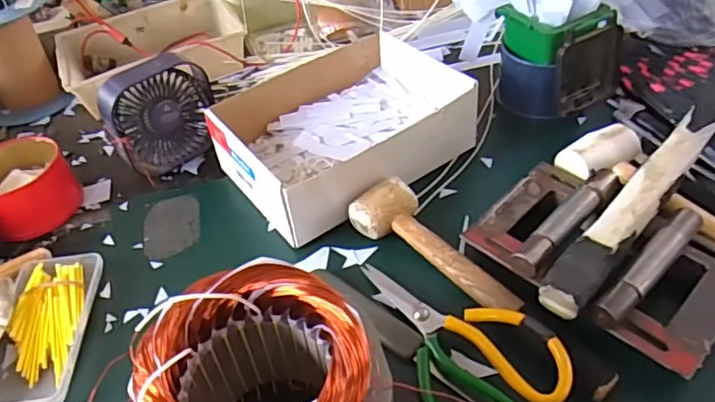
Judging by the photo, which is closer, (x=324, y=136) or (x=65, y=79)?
(x=324, y=136)

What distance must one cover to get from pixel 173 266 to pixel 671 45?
0.621 metres

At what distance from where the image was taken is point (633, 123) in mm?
646

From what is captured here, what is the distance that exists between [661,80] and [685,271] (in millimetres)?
275

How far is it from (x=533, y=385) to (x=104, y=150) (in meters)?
0.566

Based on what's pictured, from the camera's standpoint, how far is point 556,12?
0.577 meters

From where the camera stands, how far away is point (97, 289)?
21.54 inches

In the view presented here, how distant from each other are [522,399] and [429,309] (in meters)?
0.097

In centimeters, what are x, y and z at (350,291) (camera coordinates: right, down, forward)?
(-0.6, 8.0, 51.2)

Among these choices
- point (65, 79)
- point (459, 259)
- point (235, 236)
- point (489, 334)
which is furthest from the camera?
point (65, 79)

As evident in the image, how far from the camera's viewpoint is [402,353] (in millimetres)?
463

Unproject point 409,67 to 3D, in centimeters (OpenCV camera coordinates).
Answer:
(6.1, -15.7, 68.1)

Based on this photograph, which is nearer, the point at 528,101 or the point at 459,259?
the point at 459,259

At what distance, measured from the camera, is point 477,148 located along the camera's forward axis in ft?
2.120

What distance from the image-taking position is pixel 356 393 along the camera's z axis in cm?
29.9

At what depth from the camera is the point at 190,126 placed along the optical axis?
0.665 m

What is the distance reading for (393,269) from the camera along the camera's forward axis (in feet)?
1.753

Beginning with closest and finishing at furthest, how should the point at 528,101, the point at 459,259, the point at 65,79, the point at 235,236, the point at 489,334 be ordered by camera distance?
the point at 489,334, the point at 459,259, the point at 235,236, the point at 528,101, the point at 65,79

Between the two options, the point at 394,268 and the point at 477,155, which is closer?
the point at 394,268

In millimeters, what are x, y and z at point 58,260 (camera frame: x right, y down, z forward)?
(-293, 58, 555)

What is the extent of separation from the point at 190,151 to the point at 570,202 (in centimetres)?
42.1

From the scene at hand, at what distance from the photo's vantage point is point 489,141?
65.2 cm

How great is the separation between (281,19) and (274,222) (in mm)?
416
